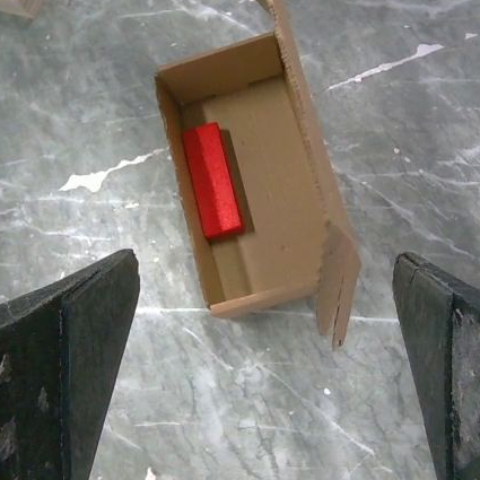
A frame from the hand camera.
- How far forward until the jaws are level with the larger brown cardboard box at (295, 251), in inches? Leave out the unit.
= 3.8
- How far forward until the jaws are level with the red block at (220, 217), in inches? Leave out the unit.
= 4.5
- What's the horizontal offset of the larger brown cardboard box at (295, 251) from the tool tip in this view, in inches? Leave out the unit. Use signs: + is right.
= 0.5
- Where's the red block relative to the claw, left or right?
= left
